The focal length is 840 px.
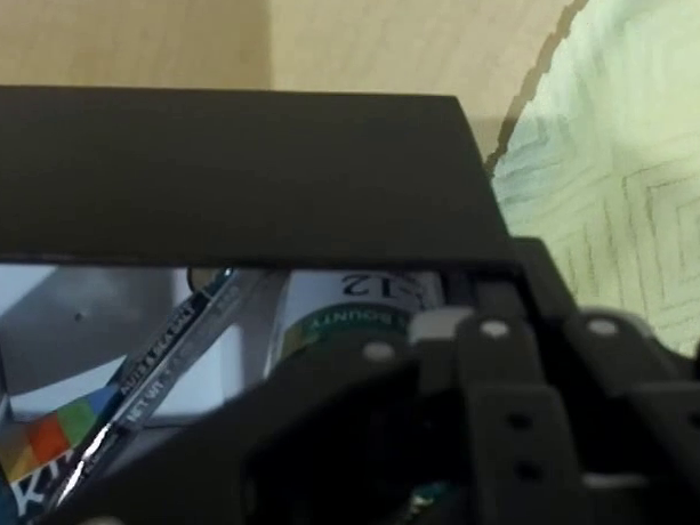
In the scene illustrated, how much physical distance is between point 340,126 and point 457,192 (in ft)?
0.18

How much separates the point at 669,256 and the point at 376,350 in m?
0.30

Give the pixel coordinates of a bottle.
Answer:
(356,305)

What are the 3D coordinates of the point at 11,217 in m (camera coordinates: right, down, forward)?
(-0.064, -0.009, 0.159)

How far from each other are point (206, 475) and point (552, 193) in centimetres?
29.7

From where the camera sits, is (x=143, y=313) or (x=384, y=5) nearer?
(x=143, y=313)

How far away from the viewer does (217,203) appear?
0.17 m

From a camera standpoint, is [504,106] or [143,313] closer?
[143,313]

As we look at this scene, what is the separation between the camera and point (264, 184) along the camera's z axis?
180 mm

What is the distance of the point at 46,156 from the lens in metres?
0.19

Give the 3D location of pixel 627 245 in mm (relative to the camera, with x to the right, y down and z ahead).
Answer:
(126, -8, 380)

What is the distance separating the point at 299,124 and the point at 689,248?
228 millimetres

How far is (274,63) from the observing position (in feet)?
1.17

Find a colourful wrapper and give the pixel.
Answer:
[47, 442]

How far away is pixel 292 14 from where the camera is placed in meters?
0.35

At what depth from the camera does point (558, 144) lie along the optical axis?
14.12 inches

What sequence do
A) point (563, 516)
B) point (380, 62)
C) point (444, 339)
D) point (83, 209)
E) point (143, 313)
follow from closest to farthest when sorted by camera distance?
1. point (563, 516)
2. point (444, 339)
3. point (83, 209)
4. point (143, 313)
5. point (380, 62)

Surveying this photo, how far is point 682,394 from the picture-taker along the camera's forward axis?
105 mm

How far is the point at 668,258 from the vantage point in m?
0.38
